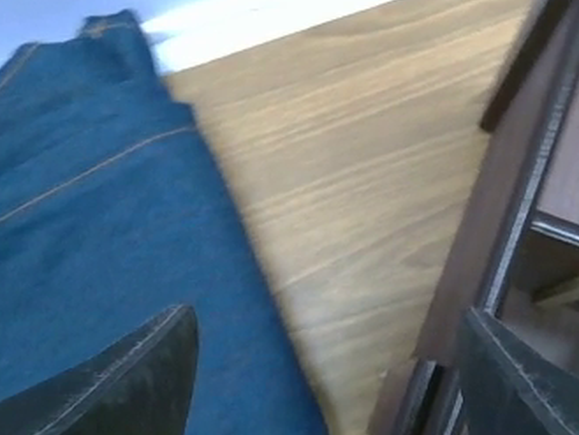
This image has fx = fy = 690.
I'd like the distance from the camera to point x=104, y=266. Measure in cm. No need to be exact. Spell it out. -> Thirty-two centimetres
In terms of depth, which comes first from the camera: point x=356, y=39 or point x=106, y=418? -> Point x=106, y=418
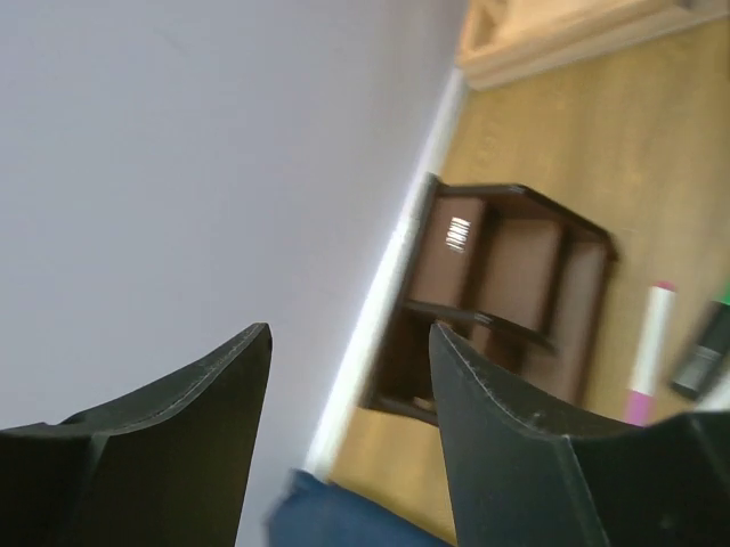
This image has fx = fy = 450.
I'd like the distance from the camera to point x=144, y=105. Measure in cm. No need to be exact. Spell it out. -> Thirty-six centimetres
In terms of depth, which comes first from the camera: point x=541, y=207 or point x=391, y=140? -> Point x=541, y=207
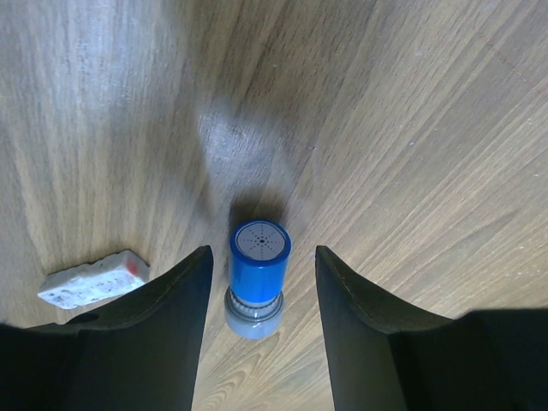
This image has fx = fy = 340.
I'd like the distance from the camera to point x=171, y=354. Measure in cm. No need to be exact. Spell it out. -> Nine centimetres
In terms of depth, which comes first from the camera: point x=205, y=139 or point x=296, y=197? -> Point x=205, y=139
